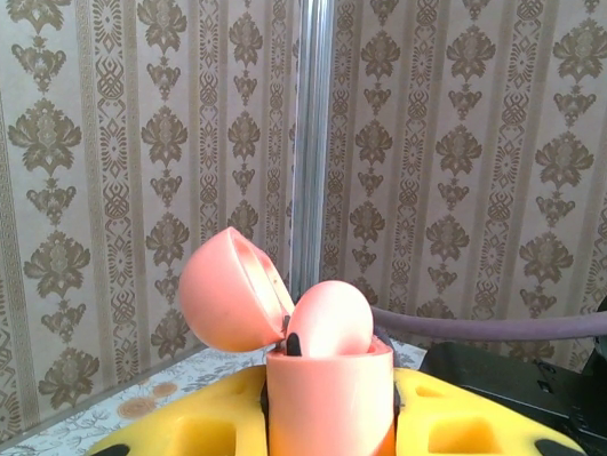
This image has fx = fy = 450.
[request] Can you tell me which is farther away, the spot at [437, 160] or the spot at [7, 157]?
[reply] the spot at [437, 160]
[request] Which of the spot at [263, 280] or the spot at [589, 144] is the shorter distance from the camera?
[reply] the spot at [263, 280]
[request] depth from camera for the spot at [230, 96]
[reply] around 64.1cm
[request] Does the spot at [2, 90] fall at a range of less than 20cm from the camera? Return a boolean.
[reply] false
